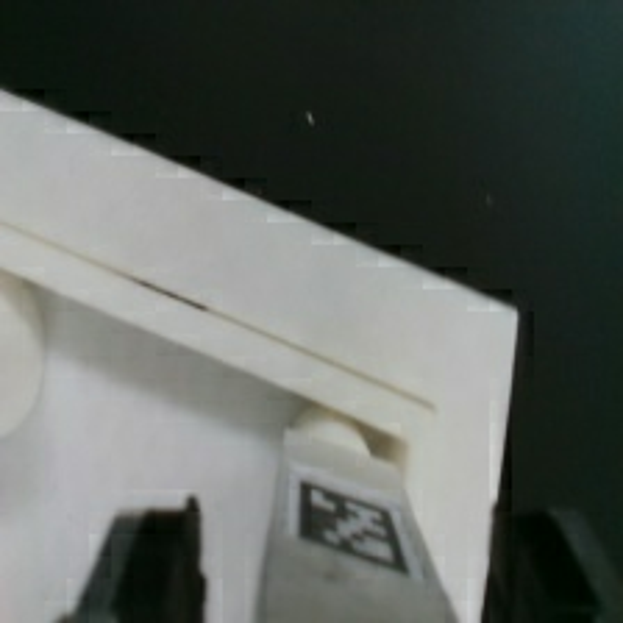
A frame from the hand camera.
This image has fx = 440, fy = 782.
The surface at (463, 376) and the surface at (6, 329): distance? 13.5 cm
The surface at (582, 315) is how far from the camera? 15.6 cm
Guess how far the surface at (209, 424) is from the lens. 14.8 cm
Along the viewing direction, how far away is the surface at (6, 329)? 13.2 cm
